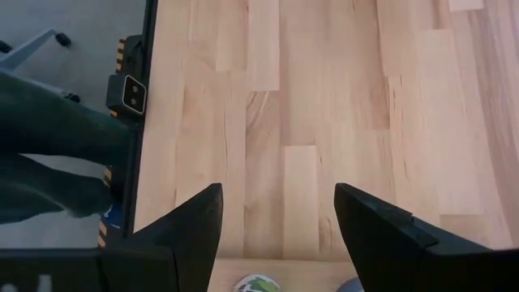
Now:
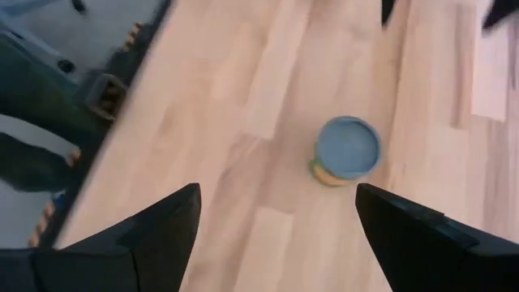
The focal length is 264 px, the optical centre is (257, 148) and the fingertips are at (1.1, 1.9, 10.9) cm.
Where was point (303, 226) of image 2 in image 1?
[327, 151]
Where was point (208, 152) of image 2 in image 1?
[228, 117]
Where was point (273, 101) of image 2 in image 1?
[271, 57]
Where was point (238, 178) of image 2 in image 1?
[259, 130]
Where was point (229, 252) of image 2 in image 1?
[270, 190]
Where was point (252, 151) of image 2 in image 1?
[265, 104]
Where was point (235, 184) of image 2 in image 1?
[259, 136]
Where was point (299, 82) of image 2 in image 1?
[289, 32]
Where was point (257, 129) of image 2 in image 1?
[264, 84]
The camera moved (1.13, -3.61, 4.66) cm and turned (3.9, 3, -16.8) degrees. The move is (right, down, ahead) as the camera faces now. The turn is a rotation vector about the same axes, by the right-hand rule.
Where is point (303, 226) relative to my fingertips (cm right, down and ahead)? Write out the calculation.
Same point in image 1: (327, 151)
Lens distortion: small
With the camera's turn undone = (327, 151) rotated by (-3.9, -3, 16.8) degrees = (307, 187)
Parallax in y = 187 − 226 = -39 px
Pixels from centre = 187 − 148 = 39 px
Depth = (focal length × move down − pixels from centre × move ahead) ÷ parallax = (264 × (-3.61) − 39 × 4.66) ÷ (-39) = (-953.04 − 181.74) ÷ (-39) = -1134.78 ÷ (-39) = 29.1 cm
Right of the camera = (x − centre x) × depth ÷ focal length = (303 − 257) × 29.1 ÷ 264 = 5.1 cm
Down from the camera = (y − centre y) × depth ÷ focal length = (226 − 148) × 29.1 ÷ 264 = 8.6 cm
From the fingertips = (right, down, depth) − fingertips = (5.1, 8.6, 29.1) − (1.1, 1.9, 10.9) = (4.0, 6.7, 18.2) cm
Is that point where the fingertips would close? no
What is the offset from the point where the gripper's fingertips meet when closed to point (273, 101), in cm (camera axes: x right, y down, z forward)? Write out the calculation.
Same point in image 1: (271, 57)
Lens distortion: small
With the camera's turn undone = (271, 57) rotated by (-3.9, -3, 16.8) degrees = (280, 82)
Parallax in y = 82 − 101 = -19 px
Pixels from centre = 82 − 148 = -66 px
Depth = (focal length × move down − pixels from centre × move ahead) ÷ parallax = (264 × (-3.61) − (-66) × 4.66) ÷ (-19) = (-953.04 − (-307.56)) ÷ (-19) = -645.48 ÷ (-19) = 34.0 cm
Right of the camera = (x − centre x) × depth ÷ focal length = (273 − 257) × 34.0 ÷ 264 = 2.1 cm
Down from the camera = (y − centre y) × depth ÷ focal length = (101 − 148) × 34.0 ÷ 264 = -6.1 cm
From the fingertips = (right, down, depth) − fingertips = (2.1, -6.1, 34.0) − (1.1, 1.9, 10.9) = (1.0, -8.0, 23.1) cm
Is that point where the fingertips would close? no
